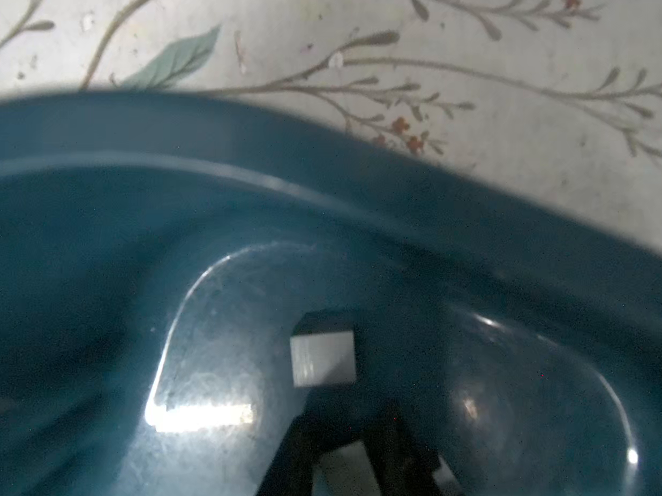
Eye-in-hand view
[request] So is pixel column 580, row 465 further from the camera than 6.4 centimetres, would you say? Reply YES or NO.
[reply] YES
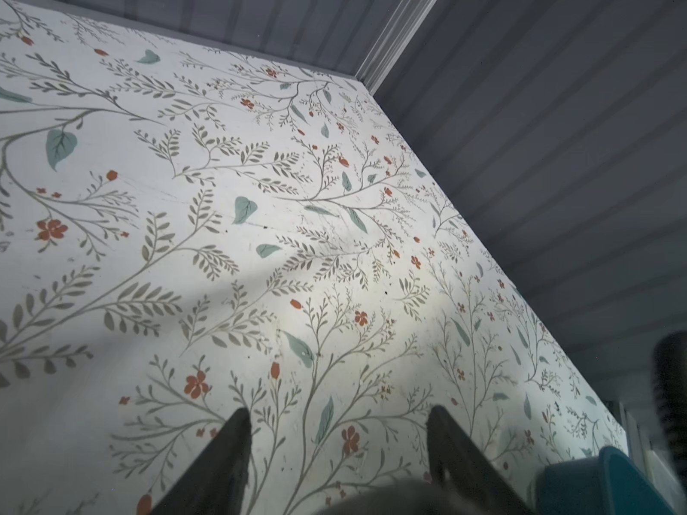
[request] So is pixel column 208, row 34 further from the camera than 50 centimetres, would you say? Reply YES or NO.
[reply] NO
